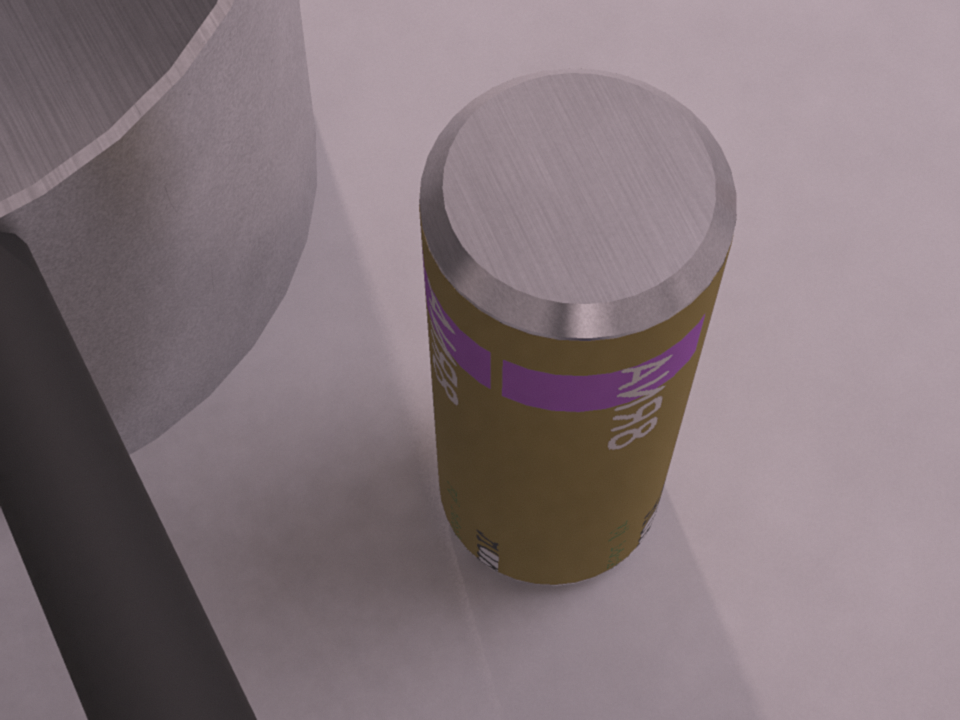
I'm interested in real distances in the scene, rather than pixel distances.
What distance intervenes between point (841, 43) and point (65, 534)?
0.282m

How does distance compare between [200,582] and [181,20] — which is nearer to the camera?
[200,582]

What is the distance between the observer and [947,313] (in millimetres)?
395

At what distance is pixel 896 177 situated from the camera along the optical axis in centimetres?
41.4

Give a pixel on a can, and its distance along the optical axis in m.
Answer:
(567, 312), 0.245 m

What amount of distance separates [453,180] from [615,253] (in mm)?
30

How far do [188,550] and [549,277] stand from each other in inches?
6.16

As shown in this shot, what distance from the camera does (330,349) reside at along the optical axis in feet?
1.284

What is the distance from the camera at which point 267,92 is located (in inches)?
13.14

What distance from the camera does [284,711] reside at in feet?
1.150

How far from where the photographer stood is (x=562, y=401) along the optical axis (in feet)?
0.879

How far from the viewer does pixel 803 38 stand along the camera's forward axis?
17.10 inches

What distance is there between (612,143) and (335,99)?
0.182 meters

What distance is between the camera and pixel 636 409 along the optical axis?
0.277 meters

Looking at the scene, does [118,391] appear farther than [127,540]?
Yes

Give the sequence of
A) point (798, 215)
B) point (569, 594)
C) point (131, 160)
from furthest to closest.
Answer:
point (798, 215)
point (569, 594)
point (131, 160)

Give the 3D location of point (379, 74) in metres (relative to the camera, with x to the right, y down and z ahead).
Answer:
(-0.028, -0.079, 0.429)

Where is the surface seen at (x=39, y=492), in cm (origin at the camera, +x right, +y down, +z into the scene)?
(-6.9, 2.1, 24.0)
